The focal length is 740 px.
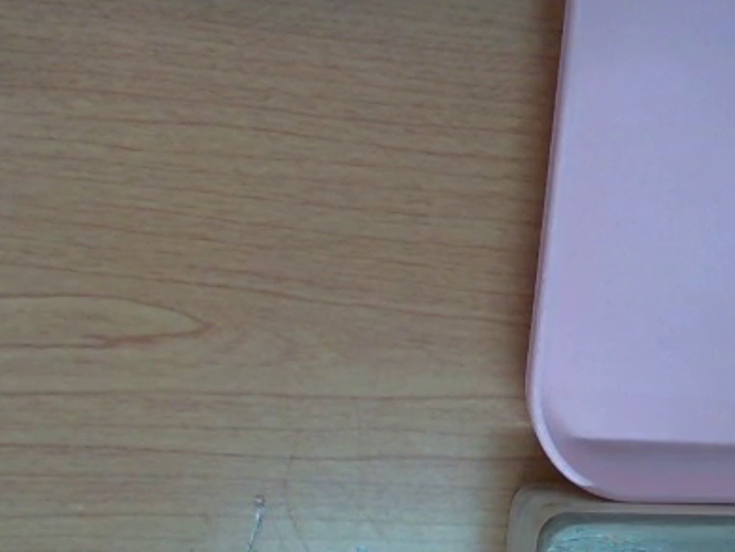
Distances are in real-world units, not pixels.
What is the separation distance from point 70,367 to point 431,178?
0.107m

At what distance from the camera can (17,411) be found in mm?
188

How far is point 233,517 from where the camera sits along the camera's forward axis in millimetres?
199

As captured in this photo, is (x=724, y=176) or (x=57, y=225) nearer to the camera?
(x=57, y=225)

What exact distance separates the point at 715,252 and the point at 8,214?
190 mm

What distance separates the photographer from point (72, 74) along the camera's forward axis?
0.602 ft

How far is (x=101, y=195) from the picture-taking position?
18.7cm

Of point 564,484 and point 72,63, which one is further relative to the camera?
point 564,484

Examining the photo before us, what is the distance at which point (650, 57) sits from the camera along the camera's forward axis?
0.203m

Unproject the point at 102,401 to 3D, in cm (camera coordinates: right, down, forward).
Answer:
(-7.0, 3.3, 19.1)

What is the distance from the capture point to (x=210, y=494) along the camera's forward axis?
0.198 metres

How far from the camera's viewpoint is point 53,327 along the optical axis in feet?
0.616

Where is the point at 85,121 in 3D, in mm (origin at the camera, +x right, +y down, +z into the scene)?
(-70, -38, 185)

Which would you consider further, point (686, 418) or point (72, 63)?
point (686, 418)

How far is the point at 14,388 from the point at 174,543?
60 millimetres

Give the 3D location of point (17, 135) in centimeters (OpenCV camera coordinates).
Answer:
(-8.6, -3.5, 18.3)

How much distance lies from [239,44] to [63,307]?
3.16 inches

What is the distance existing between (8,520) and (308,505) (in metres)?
0.081

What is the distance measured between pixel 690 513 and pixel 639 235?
0.252 feet

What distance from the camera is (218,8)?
18.7cm

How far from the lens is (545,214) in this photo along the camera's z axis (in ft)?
0.650
